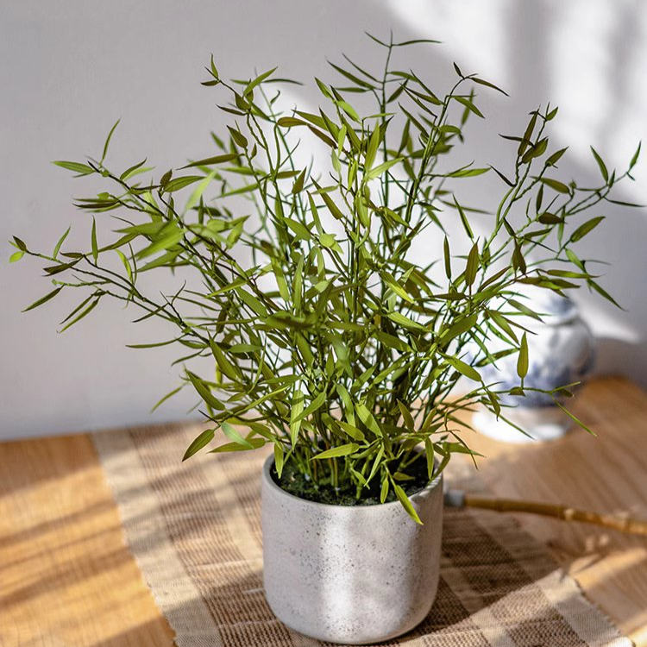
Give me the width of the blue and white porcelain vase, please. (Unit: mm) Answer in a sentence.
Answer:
The blue and white porcelain vase is approximately 90 mm in width.
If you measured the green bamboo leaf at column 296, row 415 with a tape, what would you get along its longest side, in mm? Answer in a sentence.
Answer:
The true length of the green bamboo leaf at column 296, row 415, not its pixel size, is 36 mm.
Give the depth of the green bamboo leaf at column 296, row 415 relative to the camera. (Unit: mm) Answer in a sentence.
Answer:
The picture puts the green bamboo leaf at column 296, row 415 at a depth of 879 mm.
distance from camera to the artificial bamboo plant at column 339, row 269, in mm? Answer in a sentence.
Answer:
The artificial bamboo plant at column 339, row 269 is at a depth of 877 mm.
